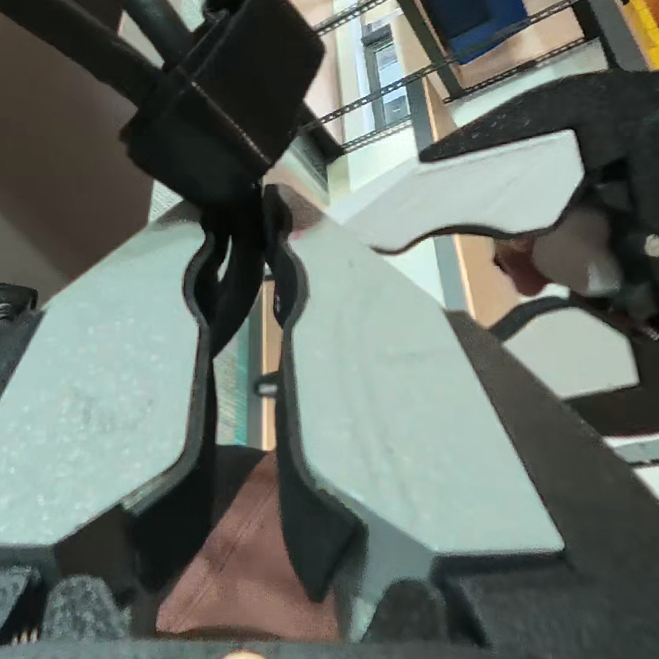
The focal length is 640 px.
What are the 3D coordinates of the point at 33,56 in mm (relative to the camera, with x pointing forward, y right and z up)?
(384, -199, 183)

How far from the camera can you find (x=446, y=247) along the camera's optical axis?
160.3 cm

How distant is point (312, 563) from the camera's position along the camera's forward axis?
0.082m

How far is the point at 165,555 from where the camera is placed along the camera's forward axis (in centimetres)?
7.5

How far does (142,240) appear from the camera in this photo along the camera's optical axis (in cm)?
10.6

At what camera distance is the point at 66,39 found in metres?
0.084

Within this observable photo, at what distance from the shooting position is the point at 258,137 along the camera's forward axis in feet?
0.329

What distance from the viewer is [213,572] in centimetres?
33.1

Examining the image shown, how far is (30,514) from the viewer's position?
6.7 centimetres

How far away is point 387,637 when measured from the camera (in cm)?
6.2
